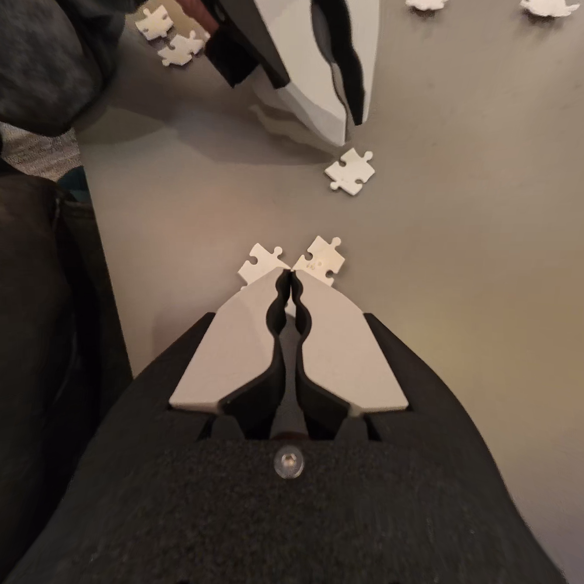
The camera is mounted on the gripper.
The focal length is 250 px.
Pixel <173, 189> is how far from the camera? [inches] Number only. 7.3
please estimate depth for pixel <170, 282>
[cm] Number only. 17.1
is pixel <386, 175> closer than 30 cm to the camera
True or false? True
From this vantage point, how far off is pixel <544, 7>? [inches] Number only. 7.4
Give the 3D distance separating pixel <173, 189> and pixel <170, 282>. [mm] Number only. 73
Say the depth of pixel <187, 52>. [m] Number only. 0.212
